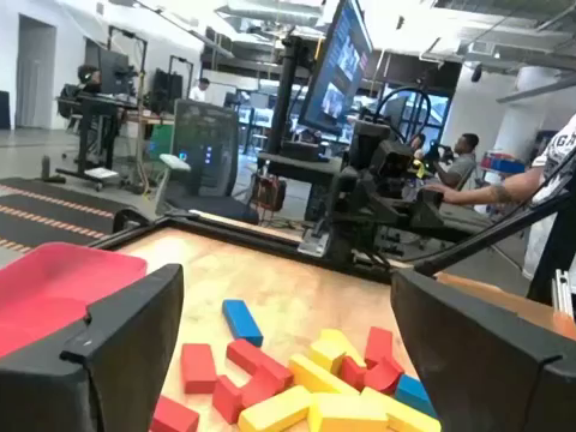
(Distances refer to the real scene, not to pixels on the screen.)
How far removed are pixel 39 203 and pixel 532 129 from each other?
5581 mm

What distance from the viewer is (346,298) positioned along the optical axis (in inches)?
25.49

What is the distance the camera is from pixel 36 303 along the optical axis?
1.395 ft

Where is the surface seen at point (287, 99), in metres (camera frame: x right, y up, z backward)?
(-0.005, 0.374, -1.251)

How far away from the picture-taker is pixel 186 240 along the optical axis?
0.761 meters

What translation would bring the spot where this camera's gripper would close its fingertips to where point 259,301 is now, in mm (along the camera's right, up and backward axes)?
(-45, -107, -462)

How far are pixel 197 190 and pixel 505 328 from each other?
2.528 metres

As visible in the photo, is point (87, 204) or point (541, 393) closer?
point (541, 393)

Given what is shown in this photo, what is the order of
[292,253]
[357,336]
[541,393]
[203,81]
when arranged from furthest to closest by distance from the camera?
[203,81] → [292,253] → [357,336] → [541,393]

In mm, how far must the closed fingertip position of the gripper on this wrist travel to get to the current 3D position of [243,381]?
323

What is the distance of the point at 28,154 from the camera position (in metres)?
4.780

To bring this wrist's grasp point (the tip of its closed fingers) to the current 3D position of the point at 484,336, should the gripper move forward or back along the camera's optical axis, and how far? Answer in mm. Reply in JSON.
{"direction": "back", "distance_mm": 33}

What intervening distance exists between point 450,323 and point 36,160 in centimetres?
557.7

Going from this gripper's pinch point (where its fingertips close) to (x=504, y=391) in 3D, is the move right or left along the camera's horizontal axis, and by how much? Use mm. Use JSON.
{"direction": "right", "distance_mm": 37}

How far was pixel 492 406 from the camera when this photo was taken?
0.075 metres

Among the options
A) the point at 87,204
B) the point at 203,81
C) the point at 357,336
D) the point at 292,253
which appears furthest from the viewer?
the point at 203,81

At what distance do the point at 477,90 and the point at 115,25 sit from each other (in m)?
4.902

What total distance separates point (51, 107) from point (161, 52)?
1963 millimetres

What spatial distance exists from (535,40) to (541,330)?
6.424 meters

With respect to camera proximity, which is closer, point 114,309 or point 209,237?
point 114,309

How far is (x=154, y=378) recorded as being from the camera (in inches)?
3.27

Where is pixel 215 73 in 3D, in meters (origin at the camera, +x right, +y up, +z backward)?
(-0.977, 1.893, -5.123)

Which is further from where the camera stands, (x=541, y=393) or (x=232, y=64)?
(x=232, y=64)

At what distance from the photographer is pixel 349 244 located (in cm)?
77.1

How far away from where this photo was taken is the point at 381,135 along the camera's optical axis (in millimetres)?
643

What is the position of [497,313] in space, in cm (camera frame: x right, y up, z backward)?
(4.0, -1.9, -7.8)

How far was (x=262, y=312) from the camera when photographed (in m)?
0.541
